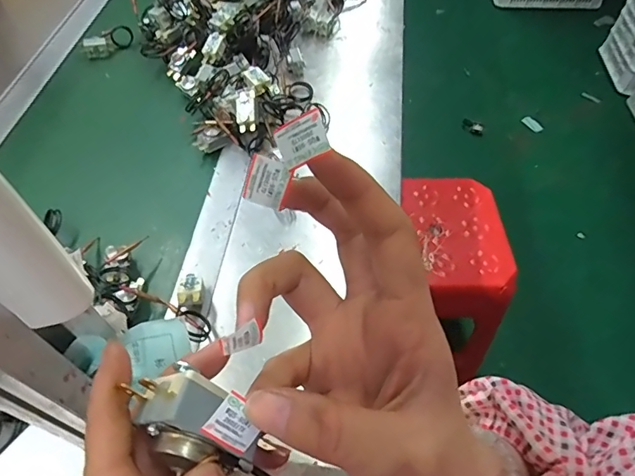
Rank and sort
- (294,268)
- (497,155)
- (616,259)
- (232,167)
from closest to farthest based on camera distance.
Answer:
(294,268), (232,167), (616,259), (497,155)

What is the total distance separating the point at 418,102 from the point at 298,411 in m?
1.912

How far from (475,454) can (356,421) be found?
0.258 ft

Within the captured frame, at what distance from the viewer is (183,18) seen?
742mm

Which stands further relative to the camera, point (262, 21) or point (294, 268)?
point (262, 21)

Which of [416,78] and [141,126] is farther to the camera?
[416,78]

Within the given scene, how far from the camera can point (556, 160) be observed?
163.6cm

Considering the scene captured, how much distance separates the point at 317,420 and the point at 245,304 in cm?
4.8

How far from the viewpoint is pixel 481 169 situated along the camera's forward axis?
6.103ft

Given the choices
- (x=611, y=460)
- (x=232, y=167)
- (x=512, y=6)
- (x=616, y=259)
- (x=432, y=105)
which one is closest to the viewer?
(x=611, y=460)

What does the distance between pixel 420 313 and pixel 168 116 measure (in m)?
0.771

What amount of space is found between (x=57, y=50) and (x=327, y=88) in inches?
19.01

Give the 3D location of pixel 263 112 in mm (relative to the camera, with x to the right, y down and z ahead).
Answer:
(-79, -185, 651)

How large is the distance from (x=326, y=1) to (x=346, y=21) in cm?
5.3

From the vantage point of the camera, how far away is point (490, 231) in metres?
0.885

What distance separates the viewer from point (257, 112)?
2.079ft

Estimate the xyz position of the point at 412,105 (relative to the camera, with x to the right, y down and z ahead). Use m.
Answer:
(0.403, -0.564, 1.904)

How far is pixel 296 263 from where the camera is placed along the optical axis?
18.6 centimetres

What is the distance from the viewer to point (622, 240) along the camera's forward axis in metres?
1.462

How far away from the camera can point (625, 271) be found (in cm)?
144.9

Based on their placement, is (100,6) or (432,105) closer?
(100,6)

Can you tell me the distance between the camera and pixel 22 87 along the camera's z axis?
71.9 cm

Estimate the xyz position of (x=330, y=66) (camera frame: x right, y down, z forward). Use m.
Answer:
(0.023, -0.302, 0.782)
